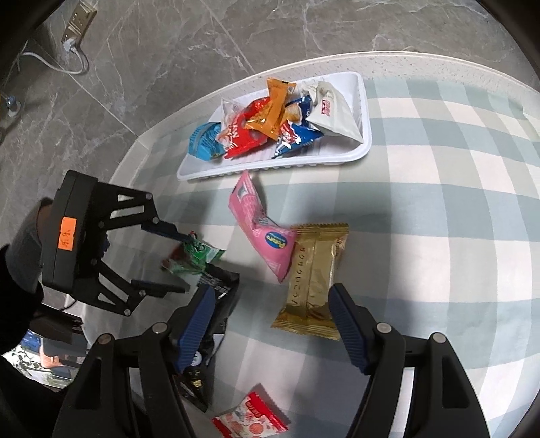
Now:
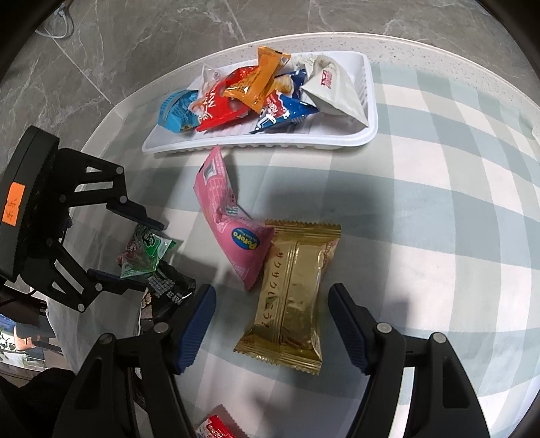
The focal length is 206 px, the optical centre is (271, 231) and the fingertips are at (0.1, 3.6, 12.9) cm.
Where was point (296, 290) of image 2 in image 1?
[316, 274]
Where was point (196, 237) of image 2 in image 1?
[234, 245]
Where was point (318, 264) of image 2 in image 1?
[332, 254]
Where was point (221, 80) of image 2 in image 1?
[240, 112]
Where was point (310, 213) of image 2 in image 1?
[325, 217]
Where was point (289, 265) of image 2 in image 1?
[310, 257]
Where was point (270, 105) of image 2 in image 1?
[285, 134]
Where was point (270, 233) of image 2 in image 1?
[294, 235]
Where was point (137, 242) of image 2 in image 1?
[186, 250]
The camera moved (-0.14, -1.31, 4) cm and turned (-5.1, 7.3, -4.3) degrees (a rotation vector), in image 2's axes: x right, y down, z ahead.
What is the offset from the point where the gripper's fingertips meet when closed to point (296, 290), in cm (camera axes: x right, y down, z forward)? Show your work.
Match in image 1: (316, 274)
Lens distortion: small
With the camera's turn undone = (316, 274) rotated by (5.1, -7.3, 4.3) degrees = (286, 257)
Disparity in y = 257 - 290 = -33 px
Pixels from centre = 257 - 231 = 26 px
Depth = (focal length * move down - pixels from centre * move ahead) / disparity = (206 * (-1.31) - 26 * 4) / (-33) = (-269.86 - 104) / (-33) = -373.86 / (-33) = 11.3 cm
Right of the camera ~ 1.4 cm
Down from the camera ~ 3.4 cm
Offset = (right, down, depth) - fingertips = (1.4, 3.4, 11.3) - (0.1, 3.6, 12.9) = (1.3, -0.2, -1.6) cm
Is that point where the fingertips would close? yes
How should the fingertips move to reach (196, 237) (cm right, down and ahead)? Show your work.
Match in image 1: (234, 245)
Lens distortion: small
With the camera's turn undone = (234, 245) rotated by (5.1, -7.3, 4.3) degrees = (206, 223)
Disparity in y = 223 - 237 = -14 px
Pixels from centre = 223 - 231 = -8 px
Depth = (focal length * move down - pixels from centre * move ahead) / disparity = (206 * (-1.31) - (-8) * 4) / (-14) = (-269.86 - (-32)) / (-14) = -237.86 / (-14) = 17.0 cm
Right of the camera ~ -6.5 cm
Down from the camera ~ 0.5 cm
Offset = (right, down, depth) - fingertips = (-6.5, 0.5, 17.0) - (0.1, 3.6, 12.9) = (-6.6, -3.1, 4.1) cm
Is that point where the fingertips would close? no
